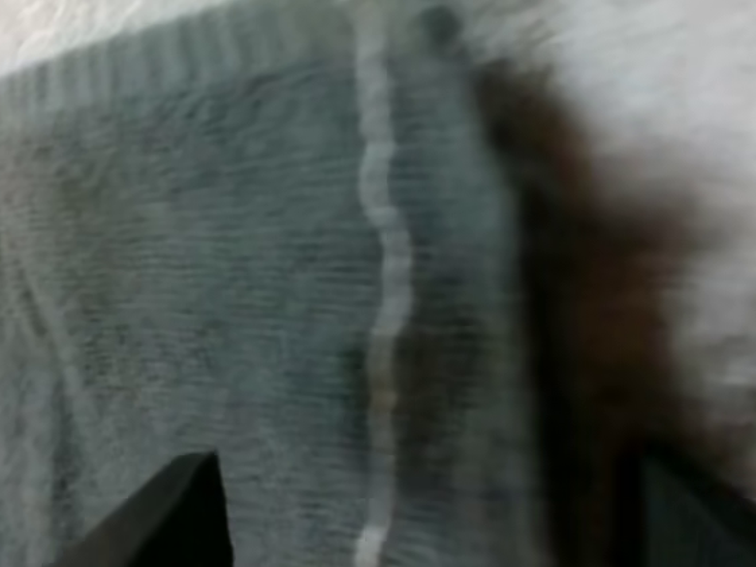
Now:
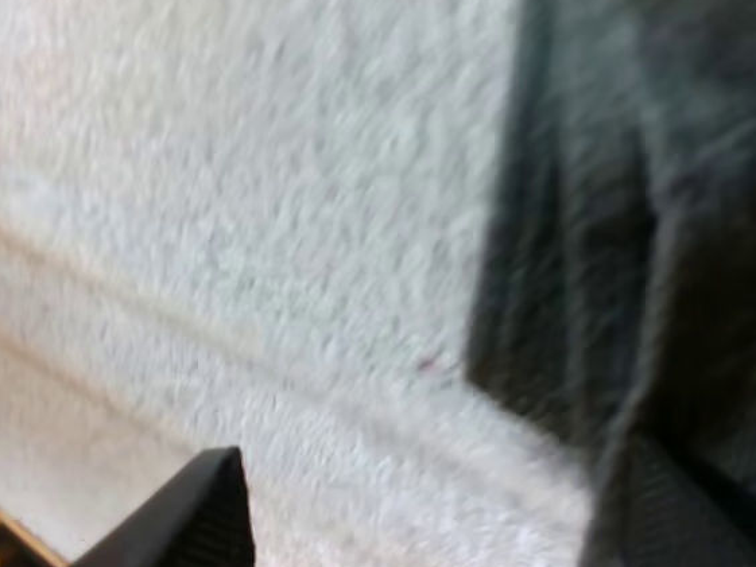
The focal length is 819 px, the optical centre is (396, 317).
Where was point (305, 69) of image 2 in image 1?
out of view
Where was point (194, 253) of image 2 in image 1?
out of view
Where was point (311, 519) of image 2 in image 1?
out of view
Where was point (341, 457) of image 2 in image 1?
out of view
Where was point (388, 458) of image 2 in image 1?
out of view
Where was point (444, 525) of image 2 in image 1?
out of view
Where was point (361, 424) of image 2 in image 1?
out of view
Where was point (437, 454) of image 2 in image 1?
out of view
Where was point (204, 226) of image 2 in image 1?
out of view
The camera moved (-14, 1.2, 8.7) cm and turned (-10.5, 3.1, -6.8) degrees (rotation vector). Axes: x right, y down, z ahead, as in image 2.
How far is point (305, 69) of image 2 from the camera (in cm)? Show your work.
In image 1: out of view, so can't triangulate
Estimated depth ≈ 16.2 cm
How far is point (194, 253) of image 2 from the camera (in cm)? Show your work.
In image 1: out of view, so can't triangulate
Estimated depth ≈ 20.6 cm
